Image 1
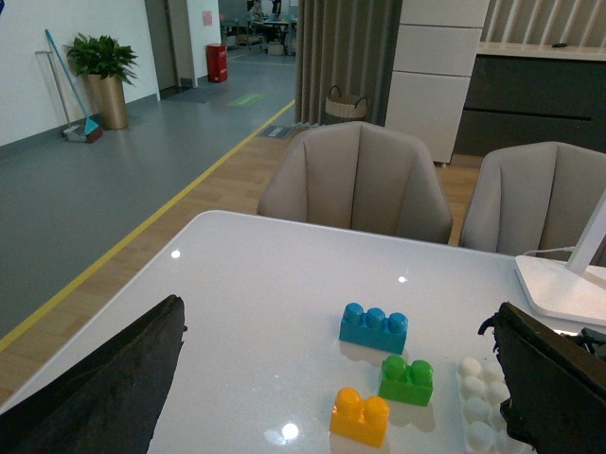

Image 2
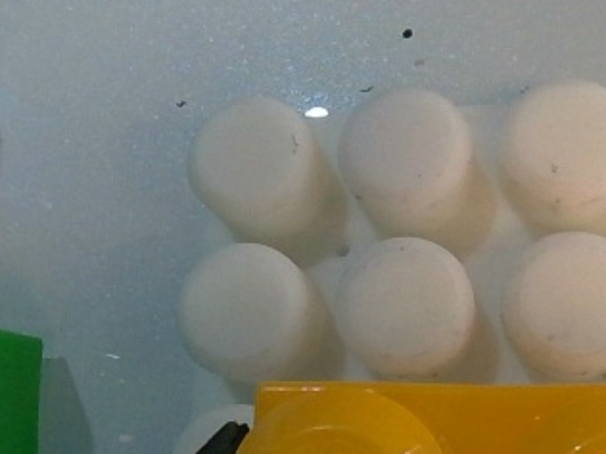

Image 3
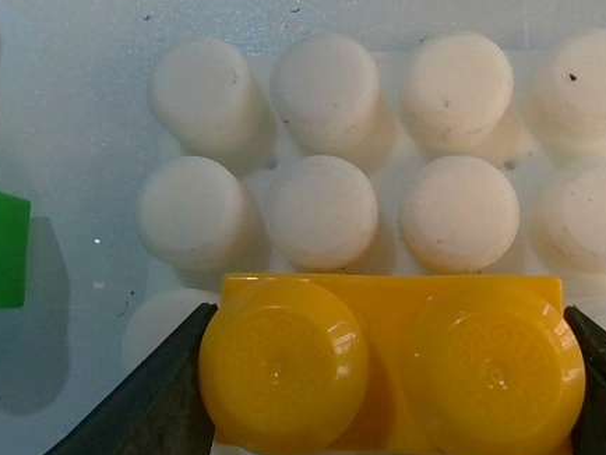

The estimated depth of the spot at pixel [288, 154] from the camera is 0.14 meters.
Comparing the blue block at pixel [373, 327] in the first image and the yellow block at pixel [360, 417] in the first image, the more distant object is the blue block.
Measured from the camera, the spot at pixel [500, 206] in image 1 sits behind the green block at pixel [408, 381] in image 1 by 0.41 meters.
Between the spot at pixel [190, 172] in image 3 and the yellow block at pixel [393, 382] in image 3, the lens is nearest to the yellow block at pixel [393, 382] in image 3.
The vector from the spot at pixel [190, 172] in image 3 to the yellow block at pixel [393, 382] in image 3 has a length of 0.07 meters.
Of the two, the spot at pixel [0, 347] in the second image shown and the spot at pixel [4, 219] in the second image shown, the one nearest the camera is the spot at pixel [0, 347] in the second image shown.
